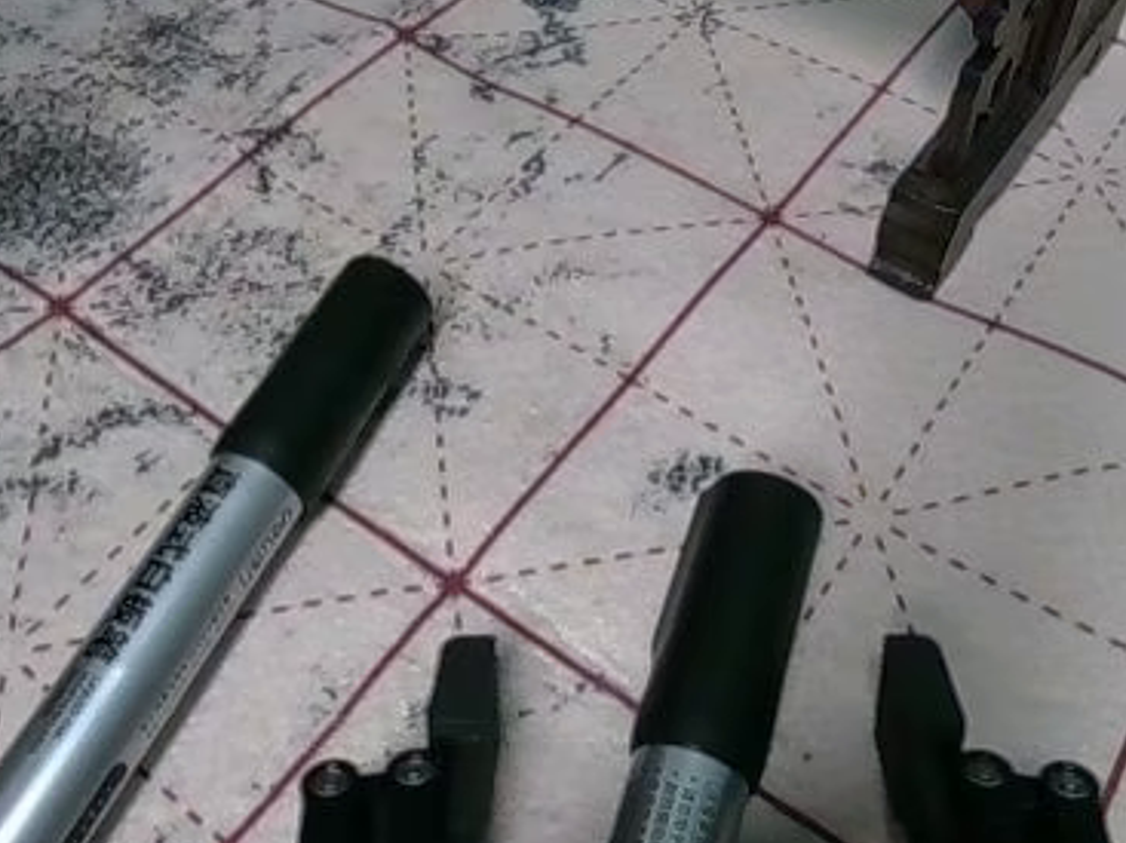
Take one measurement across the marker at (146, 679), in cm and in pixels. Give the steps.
Actual span ≈ 1.5 cm
Endpoints: (90, 641), (179, 702)
Span in pixels = √((179 - 90)² + (702 - 641)²) = 108 px
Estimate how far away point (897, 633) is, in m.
0.189
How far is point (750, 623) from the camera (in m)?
0.175
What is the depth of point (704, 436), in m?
0.213
